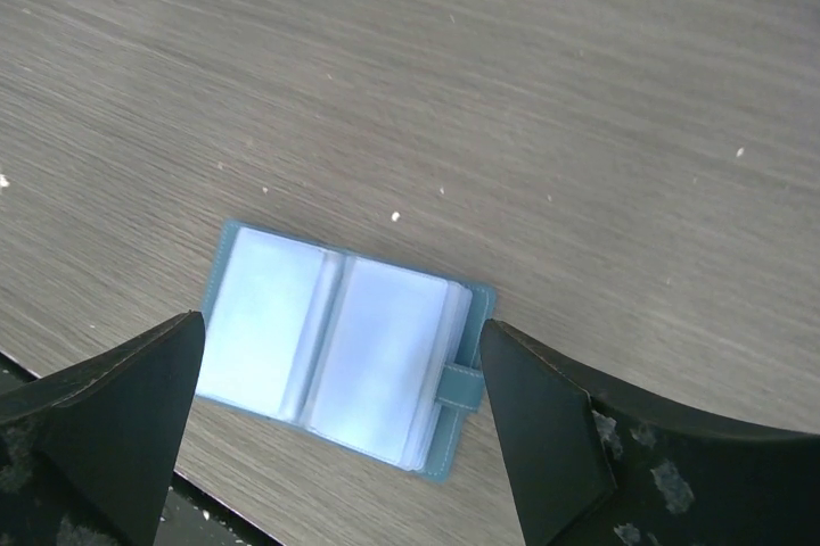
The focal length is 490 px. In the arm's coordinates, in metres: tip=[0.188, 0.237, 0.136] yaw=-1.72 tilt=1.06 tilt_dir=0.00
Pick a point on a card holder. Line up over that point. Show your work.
Card holder: pixel (338, 355)
Where the gripper would land: (392, 340)
Error right in the image ~ -0.028 m
Error up in the image ~ -0.008 m
Image right, in the arm's axes = (cos(yaw), sin(yaw)) = (cos(-1.72), sin(-1.72)) = (-0.149, -0.989)
Image up, in the arm's axes = (-sin(yaw), cos(yaw)) = (0.989, -0.149)
Move = error right * image right + error up * image up = -0.028 * (-0.149, -0.989) + (-0.008) * (0.989, -0.149) = (-0.004, 0.029) m
Goal = tip + move = (0.188, 0.237) + (-0.004, 0.029) = (0.184, 0.266) m
Distance to move = sqrt((-0.004)**2 + 0.029**2) = 0.029 m
Lined up before the move (within 0.02 m)? 0.029 >= 0.02, so no
